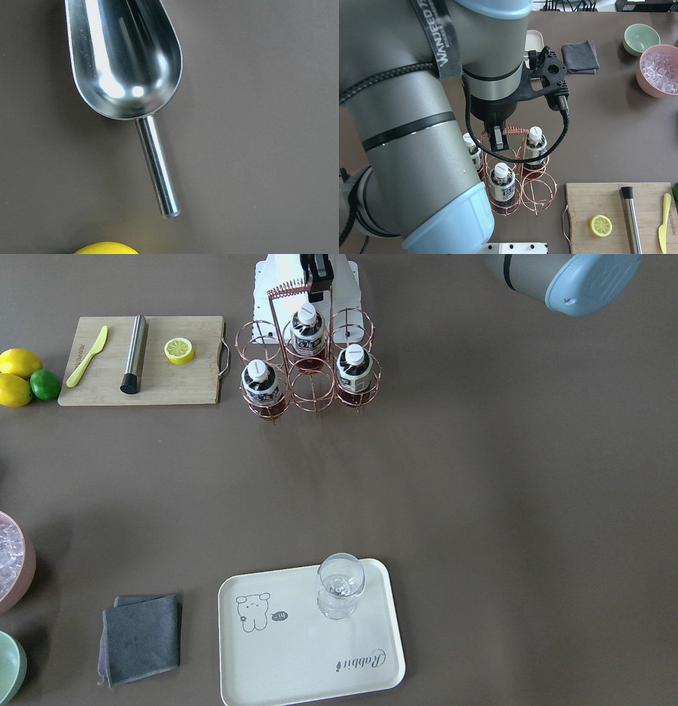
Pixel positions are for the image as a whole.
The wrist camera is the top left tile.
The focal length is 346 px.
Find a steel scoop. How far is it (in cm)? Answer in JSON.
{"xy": [124, 46], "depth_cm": 31.7}
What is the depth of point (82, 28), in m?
0.307
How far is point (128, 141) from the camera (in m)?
0.360
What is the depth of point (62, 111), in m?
0.354
